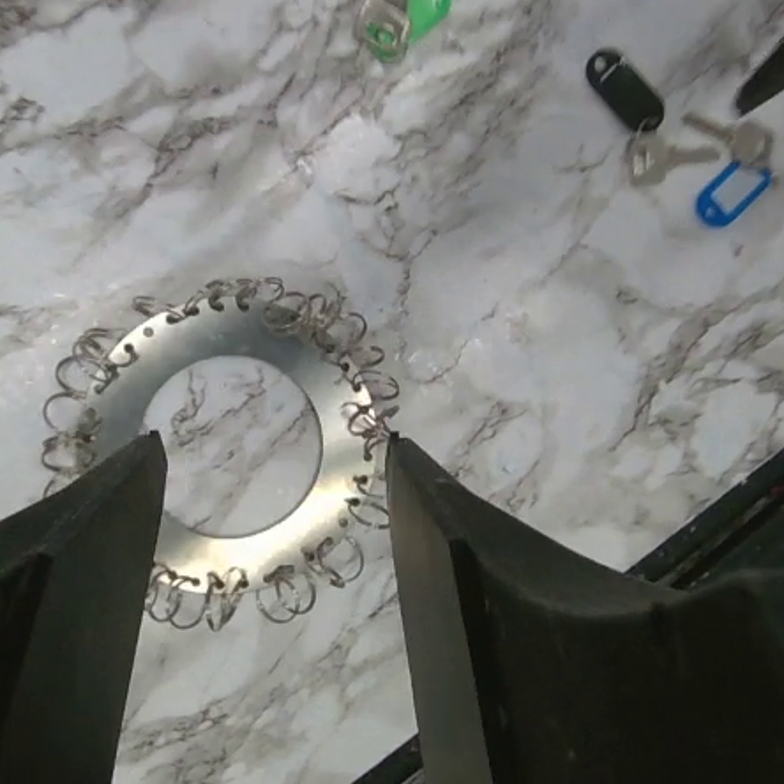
Prompt: How close are the fingertips to the black oval-tagged key seen at (x=638, y=105), distance-wise?
A: 0.173 m
B: 0.301 m
C: 0.908 m
D: 0.523 m
Response: B

Prompt: Am I, at my fingertips, closer than 0.14 m to the small blue-tagged key seen at (x=740, y=184)?
A: No
B: Yes
Response: A

